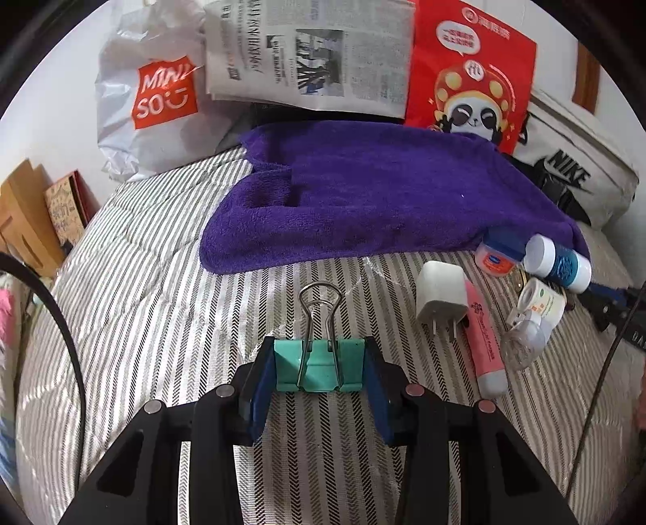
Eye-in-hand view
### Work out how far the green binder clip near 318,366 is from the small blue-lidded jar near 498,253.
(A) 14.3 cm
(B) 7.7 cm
(A) 14.3 cm

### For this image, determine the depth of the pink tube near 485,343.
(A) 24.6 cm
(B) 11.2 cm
(B) 11.2 cm

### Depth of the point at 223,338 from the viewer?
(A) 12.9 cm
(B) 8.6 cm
(A) 12.9 cm

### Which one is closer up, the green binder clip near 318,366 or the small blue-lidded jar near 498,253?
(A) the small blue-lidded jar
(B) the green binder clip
(B) the green binder clip

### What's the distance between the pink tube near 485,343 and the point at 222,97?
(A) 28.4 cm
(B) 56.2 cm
(A) 28.4 cm

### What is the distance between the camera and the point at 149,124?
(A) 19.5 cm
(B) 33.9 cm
(A) 19.5 cm

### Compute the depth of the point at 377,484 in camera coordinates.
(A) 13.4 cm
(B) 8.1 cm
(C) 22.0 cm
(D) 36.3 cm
(B) 8.1 cm

